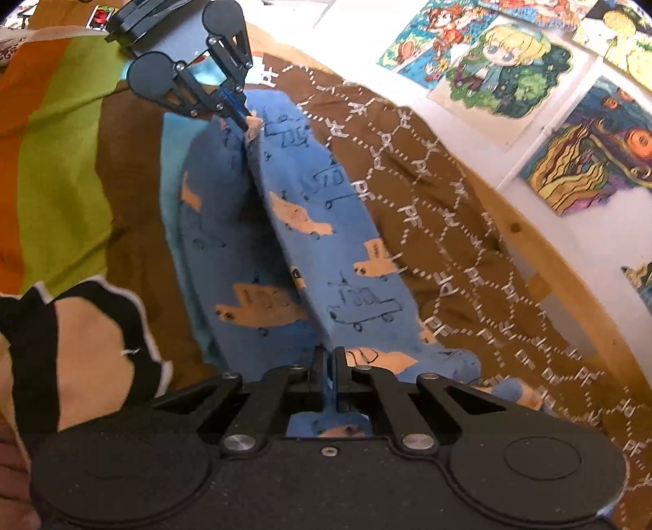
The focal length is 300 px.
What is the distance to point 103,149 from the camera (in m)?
0.171

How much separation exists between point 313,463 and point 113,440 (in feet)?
0.143

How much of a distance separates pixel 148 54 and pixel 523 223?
23.22 inches

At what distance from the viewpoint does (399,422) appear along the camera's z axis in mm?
62

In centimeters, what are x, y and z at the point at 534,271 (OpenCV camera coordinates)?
(36.5, -1.8, 45.8)

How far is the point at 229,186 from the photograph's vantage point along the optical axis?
0.868 ft

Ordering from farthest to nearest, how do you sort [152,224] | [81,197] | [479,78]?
[479,78]
[152,224]
[81,197]

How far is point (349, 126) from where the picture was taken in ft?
1.297

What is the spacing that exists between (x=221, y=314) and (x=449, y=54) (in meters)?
0.841

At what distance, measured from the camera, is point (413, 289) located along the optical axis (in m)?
0.342

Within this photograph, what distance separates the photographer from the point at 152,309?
0.162 meters

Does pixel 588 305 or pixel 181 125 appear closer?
pixel 181 125

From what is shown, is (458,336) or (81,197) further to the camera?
(458,336)

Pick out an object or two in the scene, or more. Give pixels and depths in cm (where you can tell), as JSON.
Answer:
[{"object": "rail", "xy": [541, 260], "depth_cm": 44.8}, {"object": "pants", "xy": [326, 228]}, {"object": "blanket", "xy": [428, 211], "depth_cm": 42.6}]

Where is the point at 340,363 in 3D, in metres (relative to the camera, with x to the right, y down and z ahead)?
(0.004, 0.031, 0.112)

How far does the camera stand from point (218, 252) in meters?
0.223

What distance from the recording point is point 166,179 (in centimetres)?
21.9

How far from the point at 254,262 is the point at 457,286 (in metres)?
0.256
